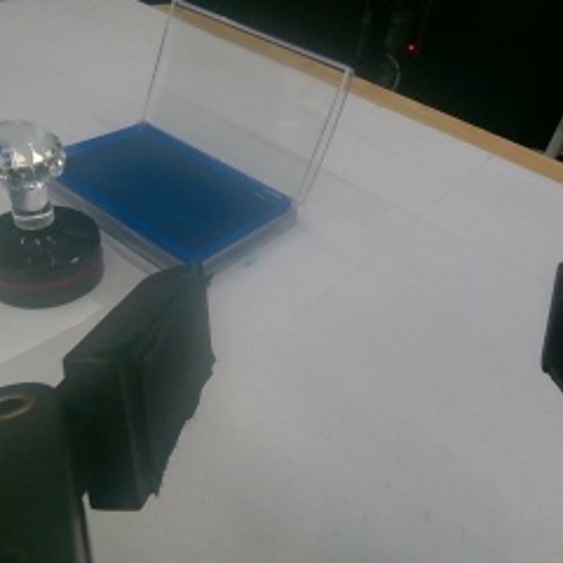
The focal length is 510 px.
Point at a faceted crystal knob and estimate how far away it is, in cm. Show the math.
Pixel: (15, 151)
Opposite edges: (4, 186), (60, 144)
Size in pixels = sqrt((60 - 4)^2 + (186 - 144)^2) = 70 px
Physical size ≈ 2.8 cm
Distance from the camera = focal length * physical size / size in pixels = 510 * 2.8 / 70 = 20.4 cm
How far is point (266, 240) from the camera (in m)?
0.298
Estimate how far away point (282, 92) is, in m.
0.308
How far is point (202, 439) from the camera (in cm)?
19.6
